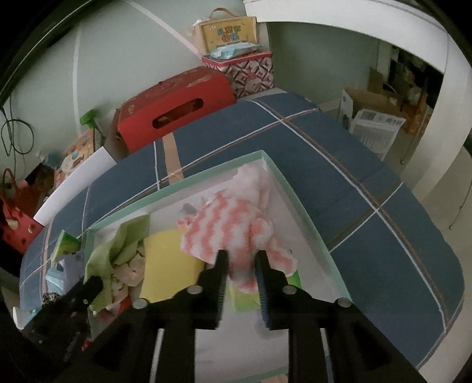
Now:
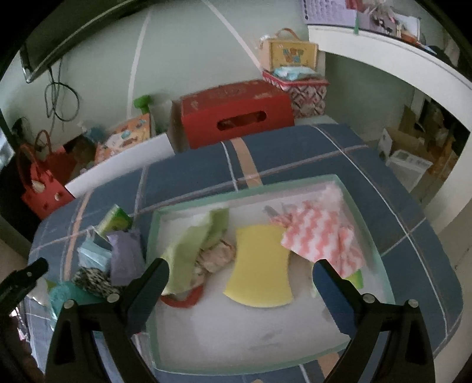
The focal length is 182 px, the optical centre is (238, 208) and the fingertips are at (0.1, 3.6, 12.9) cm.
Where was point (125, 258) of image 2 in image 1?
[72, 280]
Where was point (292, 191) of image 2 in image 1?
[214, 180]
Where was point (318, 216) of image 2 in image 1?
[222, 206]
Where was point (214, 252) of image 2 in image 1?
[131, 266]
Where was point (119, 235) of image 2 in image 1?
[66, 258]
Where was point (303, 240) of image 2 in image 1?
[205, 239]
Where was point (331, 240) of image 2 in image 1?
[235, 235]
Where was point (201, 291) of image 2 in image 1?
[128, 305]
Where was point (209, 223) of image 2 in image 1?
[117, 236]
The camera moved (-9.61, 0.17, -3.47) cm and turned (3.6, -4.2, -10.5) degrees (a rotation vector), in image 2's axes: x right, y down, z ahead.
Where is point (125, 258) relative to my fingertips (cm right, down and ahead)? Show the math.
Same point in image 1: (72, 280)
Lens distortion: too large to triangulate
Depth by eye ≈ 22.2 cm
Right of the camera ≈ -16.6 cm
Down from the camera ≈ 7.4 cm
Offset = (right, down, depth) - fingertips = (-16.6, 7.4, 22.2) - (0.1, 3.6, 12.9) = (-16.7, 3.8, 9.3) cm
Between the fingers? no
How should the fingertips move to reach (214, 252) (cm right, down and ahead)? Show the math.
Same point in image 1: (131, 266)
Lens distortion: too large to triangulate
Depth by eye ≈ 21.4 cm
Right of the camera ≈ -2.9 cm
Down from the camera ≈ 5.4 cm
Offset = (right, down, depth) - fingertips = (-2.9, 5.4, 21.4) - (0.1, 3.6, 12.9) = (-3.0, 1.8, 8.5) cm
Between the fingers? no
